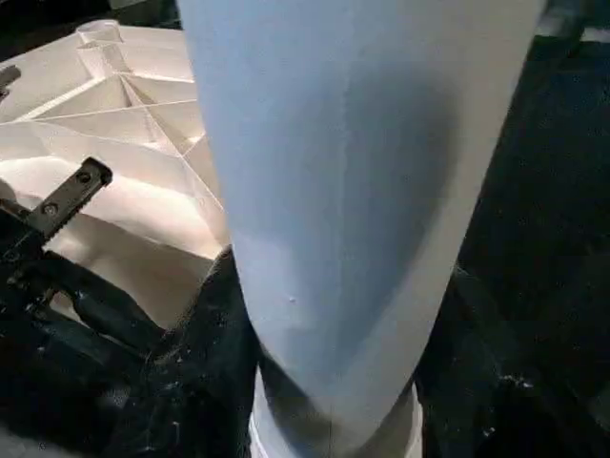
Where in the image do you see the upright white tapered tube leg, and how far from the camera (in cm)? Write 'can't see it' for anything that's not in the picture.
[354, 192], 5.0 cm
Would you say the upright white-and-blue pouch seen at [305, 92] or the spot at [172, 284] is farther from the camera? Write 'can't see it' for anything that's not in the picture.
can't see it
